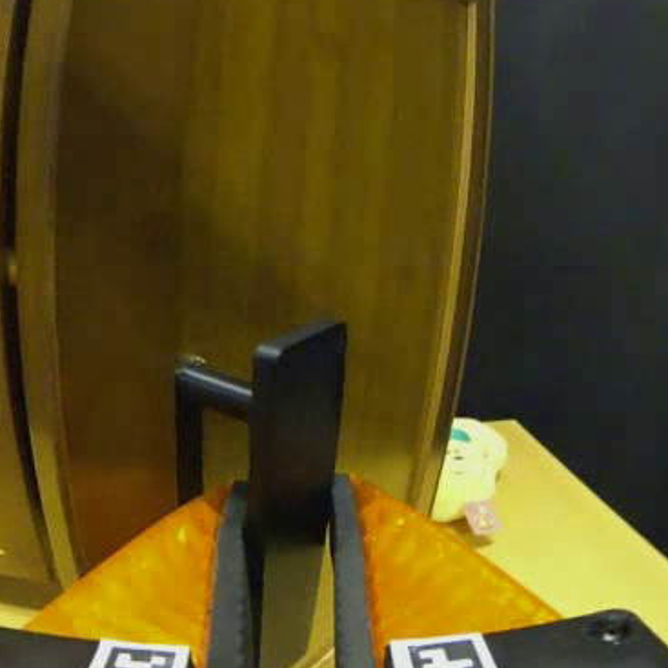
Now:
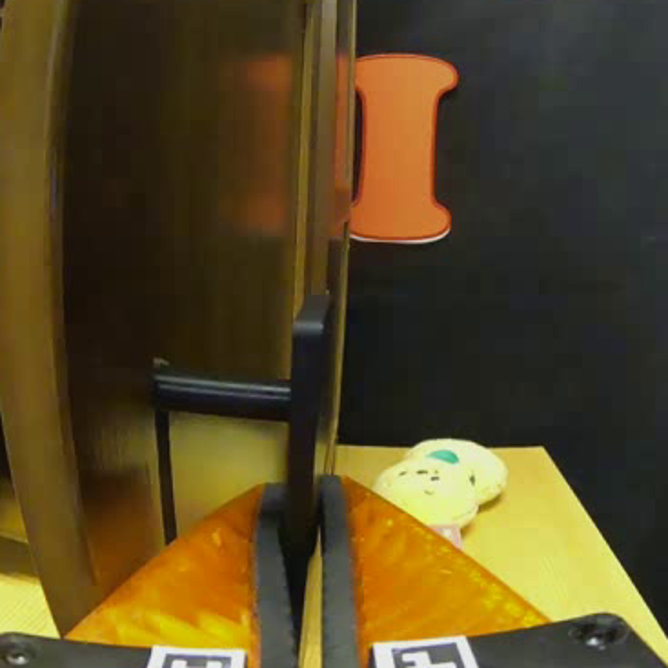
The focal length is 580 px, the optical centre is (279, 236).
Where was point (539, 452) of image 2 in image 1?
[515, 425]
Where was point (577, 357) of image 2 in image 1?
[548, 337]
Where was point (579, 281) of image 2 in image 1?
[552, 265]
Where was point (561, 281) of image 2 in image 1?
[536, 265]
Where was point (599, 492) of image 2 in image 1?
[564, 462]
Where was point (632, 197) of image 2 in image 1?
[602, 188]
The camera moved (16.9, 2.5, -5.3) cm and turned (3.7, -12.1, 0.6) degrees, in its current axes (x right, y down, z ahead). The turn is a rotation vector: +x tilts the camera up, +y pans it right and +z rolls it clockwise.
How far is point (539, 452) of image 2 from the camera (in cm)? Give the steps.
In image 1: (515, 425)
Lens distortion: too large to triangulate
Estimated depth ≈ 84.9 cm
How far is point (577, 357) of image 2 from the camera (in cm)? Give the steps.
In image 1: (548, 337)
Lens distortion: too large to triangulate
Estimated depth ≈ 86.9 cm
